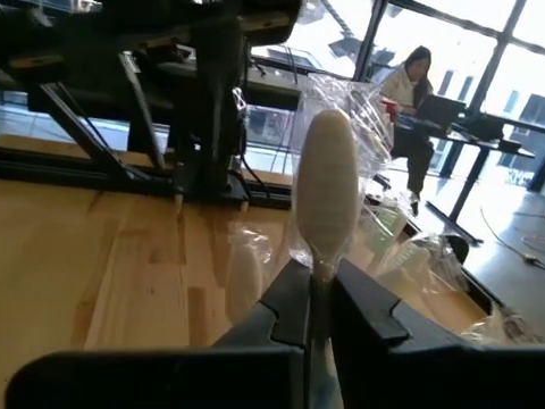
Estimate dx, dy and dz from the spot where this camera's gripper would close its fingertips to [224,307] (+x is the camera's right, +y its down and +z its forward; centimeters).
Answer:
(-6.6, 9.2, 28.6)

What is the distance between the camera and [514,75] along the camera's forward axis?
12.141 ft

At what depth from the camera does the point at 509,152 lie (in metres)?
2.57

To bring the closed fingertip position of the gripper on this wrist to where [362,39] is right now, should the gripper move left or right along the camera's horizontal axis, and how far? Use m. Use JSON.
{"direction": "right", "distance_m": 0.819}

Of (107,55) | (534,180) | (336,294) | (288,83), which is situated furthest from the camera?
(534,180)

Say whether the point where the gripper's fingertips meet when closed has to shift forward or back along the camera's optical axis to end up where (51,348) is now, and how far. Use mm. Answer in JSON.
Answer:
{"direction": "forward", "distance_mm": 196}

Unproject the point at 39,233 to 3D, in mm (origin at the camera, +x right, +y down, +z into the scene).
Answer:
(-272, 34, 435)

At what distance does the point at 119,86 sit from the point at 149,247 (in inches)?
10.88

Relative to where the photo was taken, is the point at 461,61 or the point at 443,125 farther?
the point at 461,61

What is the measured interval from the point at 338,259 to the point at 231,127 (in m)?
0.49

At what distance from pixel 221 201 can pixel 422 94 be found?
2.63 metres

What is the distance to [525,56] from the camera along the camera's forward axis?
3.63 metres

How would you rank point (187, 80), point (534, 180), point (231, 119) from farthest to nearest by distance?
point (534, 180), point (187, 80), point (231, 119)

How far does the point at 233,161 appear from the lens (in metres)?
0.62

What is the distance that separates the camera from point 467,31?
11.270 ft

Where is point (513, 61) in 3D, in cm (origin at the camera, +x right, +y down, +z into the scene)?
(249.1, -147.1, 364.2)

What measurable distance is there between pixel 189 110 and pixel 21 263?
58.5 cm

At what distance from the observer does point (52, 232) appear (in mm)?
443

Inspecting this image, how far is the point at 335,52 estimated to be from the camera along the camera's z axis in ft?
10.93

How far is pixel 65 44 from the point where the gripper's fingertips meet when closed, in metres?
0.20

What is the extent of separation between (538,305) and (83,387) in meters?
2.70

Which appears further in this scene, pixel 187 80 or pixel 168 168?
pixel 187 80

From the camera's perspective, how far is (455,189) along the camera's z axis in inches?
141.22

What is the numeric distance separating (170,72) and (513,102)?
4.18 metres

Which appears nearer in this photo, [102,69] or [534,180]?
[102,69]

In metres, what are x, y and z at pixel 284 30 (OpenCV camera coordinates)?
(0.008, -0.121, 0.252)

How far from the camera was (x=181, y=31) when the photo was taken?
22.9 centimetres
